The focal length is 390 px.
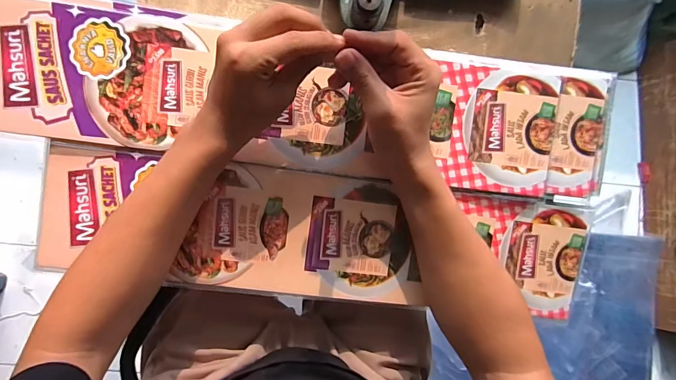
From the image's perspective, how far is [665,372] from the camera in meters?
1.198

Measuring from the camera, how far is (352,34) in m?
0.313

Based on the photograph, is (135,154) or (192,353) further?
(192,353)

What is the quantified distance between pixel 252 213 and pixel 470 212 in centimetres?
23.4

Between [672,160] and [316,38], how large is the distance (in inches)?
51.40

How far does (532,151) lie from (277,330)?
358 millimetres

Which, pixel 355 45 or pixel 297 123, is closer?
pixel 355 45

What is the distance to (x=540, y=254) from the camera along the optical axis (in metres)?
0.451

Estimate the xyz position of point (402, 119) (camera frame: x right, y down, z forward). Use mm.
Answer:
(53, -58, 327)

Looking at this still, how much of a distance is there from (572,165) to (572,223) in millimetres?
67

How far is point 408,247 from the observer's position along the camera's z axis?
42.5cm

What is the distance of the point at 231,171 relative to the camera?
15.77 inches

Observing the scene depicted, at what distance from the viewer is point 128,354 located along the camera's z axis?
45.5 cm

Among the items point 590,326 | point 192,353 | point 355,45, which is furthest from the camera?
point 590,326

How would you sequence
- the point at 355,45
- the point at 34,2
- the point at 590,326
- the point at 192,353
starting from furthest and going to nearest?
1. the point at 590,326
2. the point at 192,353
3. the point at 34,2
4. the point at 355,45

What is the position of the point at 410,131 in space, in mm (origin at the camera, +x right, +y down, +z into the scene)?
(61, -49, 336)

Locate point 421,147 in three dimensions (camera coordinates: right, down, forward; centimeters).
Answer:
(7.3, -3.7, 35.0)

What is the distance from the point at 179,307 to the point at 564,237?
46.7cm

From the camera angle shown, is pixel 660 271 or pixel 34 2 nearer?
pixel 34 2

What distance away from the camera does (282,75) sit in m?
0.312

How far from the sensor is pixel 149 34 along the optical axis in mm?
383

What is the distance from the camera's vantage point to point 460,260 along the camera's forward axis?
0.366 metres

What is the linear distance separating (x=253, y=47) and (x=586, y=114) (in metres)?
0.362
